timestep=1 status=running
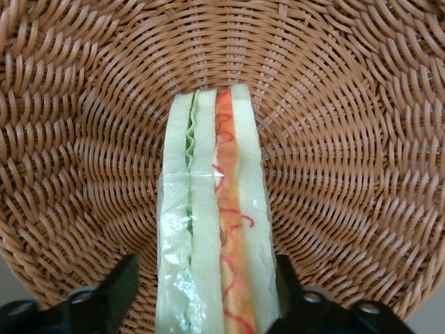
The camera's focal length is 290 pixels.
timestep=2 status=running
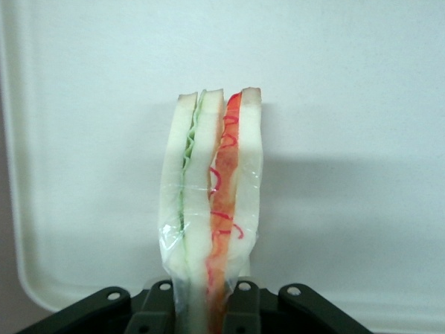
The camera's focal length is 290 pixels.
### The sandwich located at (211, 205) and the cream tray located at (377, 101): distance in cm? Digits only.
15.5

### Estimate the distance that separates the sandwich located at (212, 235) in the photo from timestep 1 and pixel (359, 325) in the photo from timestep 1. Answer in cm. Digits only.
6.4

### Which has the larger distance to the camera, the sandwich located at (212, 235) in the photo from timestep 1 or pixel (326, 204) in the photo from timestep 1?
pixel (326, 204) in the photo from timestep 1

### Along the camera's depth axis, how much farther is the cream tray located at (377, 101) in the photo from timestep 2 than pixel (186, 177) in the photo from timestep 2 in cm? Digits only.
7.4

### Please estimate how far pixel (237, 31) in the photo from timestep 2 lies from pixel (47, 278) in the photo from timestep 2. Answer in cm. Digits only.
23.9

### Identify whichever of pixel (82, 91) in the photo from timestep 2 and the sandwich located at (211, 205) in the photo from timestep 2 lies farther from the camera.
pixel (82, 91) in the photo from timestep 2

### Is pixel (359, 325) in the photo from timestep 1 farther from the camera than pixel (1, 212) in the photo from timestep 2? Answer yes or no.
no

